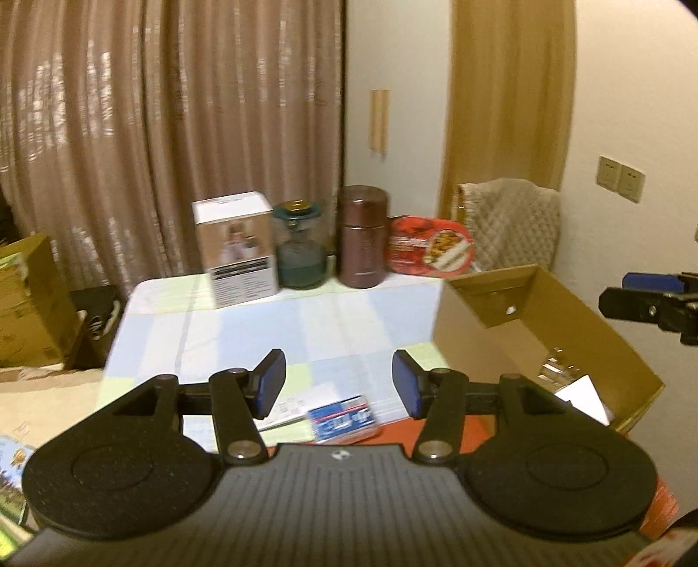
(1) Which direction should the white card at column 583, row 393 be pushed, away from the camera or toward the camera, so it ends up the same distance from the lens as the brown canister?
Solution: away from the camera
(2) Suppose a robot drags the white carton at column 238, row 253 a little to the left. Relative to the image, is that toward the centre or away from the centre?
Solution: away from the centre
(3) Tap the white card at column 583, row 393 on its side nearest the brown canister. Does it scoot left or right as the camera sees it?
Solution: right
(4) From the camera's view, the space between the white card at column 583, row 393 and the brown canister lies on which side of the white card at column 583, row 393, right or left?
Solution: left
